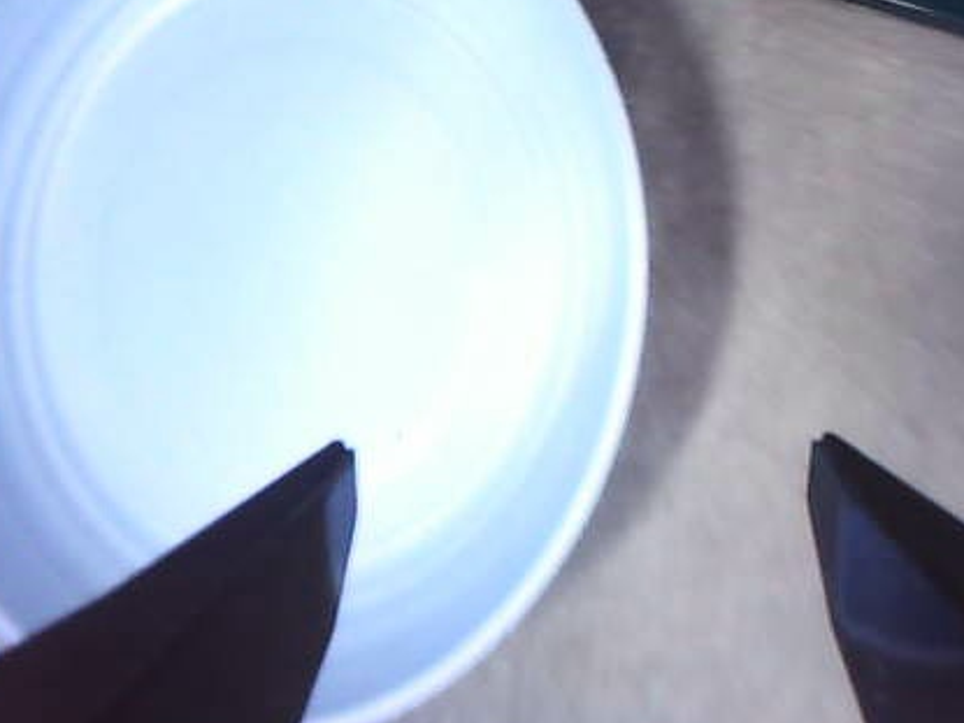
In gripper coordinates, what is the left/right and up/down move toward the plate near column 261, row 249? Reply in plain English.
The in-plane displacement from the gripper axis to the plate near column 261, row 249 amounts to 0.079 m left and 0.027 m down.
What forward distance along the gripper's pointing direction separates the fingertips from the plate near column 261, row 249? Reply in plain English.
The approach-axis offset between the TCP and the plate near column 261, row 249 is 0.133 m.
